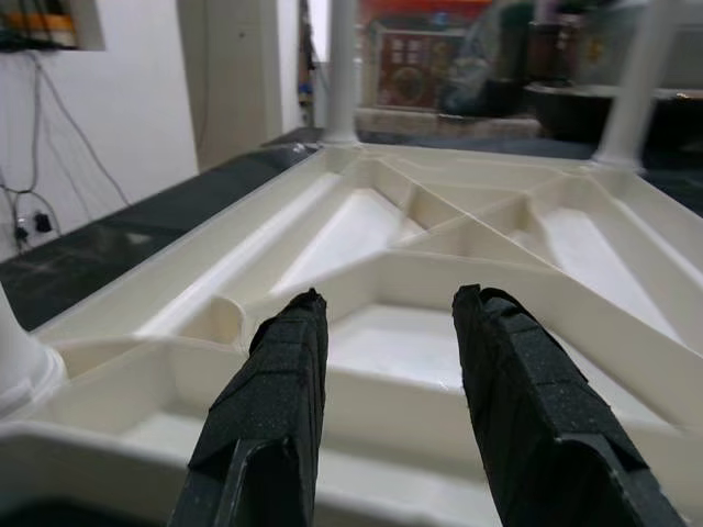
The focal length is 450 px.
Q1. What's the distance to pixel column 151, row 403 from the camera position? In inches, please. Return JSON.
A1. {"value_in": 6.7}

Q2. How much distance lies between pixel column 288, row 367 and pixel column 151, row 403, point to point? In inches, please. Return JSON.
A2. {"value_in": 4.9}

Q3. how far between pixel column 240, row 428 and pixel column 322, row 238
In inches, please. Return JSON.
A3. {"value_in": 11.1}

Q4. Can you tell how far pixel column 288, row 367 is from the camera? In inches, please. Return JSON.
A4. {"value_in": 2.8}

